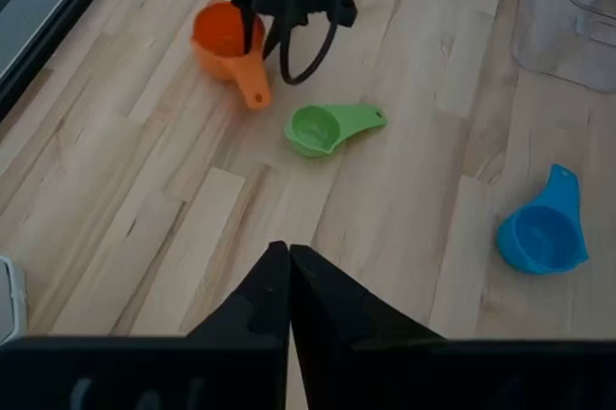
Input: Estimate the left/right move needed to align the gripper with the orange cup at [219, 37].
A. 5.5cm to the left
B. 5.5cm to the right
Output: A
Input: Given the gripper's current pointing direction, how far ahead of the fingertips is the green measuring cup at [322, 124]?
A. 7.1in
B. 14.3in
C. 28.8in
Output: B
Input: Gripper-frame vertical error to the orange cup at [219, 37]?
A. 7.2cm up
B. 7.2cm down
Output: A
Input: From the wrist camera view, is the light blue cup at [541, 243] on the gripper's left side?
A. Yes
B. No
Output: B
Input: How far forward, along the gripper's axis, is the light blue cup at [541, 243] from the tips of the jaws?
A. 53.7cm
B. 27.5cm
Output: B
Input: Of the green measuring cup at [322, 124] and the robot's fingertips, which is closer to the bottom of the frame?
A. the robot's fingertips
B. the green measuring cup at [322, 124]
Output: A
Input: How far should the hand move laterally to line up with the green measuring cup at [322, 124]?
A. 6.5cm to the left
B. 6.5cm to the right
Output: B
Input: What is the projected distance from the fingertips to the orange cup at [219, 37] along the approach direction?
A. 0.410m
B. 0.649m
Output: A
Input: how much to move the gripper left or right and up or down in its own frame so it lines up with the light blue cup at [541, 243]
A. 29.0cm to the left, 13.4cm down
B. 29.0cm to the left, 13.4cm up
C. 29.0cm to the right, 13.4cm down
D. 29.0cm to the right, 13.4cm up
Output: C
